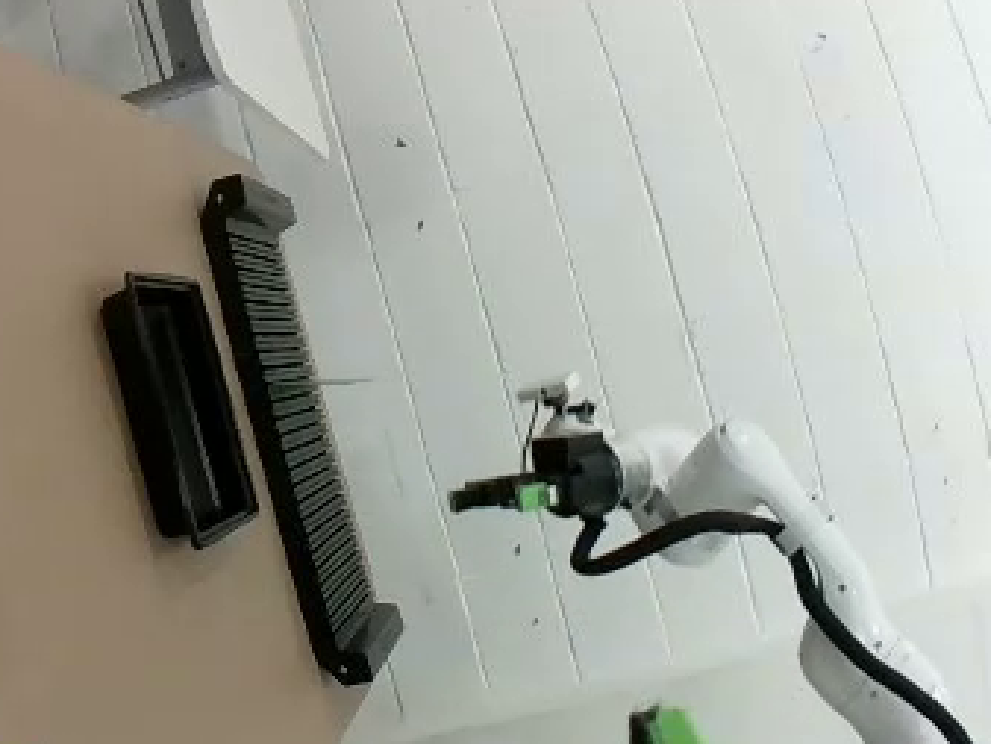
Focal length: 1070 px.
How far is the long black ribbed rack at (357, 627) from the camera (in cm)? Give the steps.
Real size ≈ 47.3 cm
Opposite edges: (236, 178), (366, 679)
Apparent size = √((366 - 236)² + (679 - 178)²) = 518 px
Distance from the camera = focal length × real size / apparent size = 1070 × 47.3 / 518 = 97.7 cm
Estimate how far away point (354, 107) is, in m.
2.148
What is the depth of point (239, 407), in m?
0.925
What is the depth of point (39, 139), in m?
0.645
